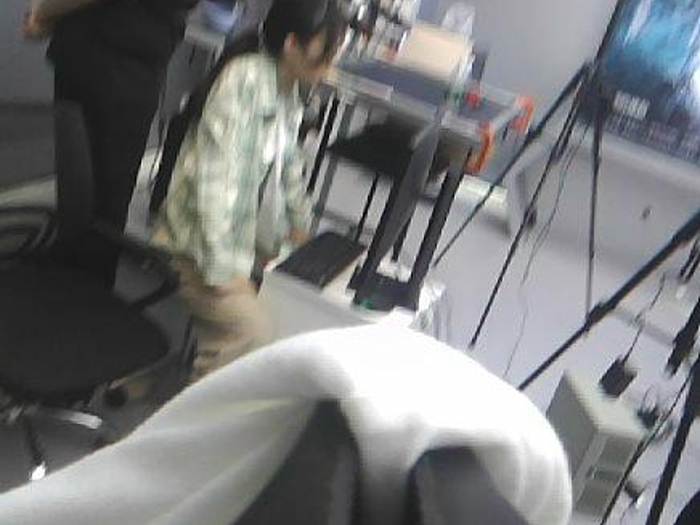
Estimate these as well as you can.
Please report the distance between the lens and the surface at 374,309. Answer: 2.12m
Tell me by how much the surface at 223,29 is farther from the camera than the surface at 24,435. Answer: 0.76m
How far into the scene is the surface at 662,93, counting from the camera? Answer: 4.46m
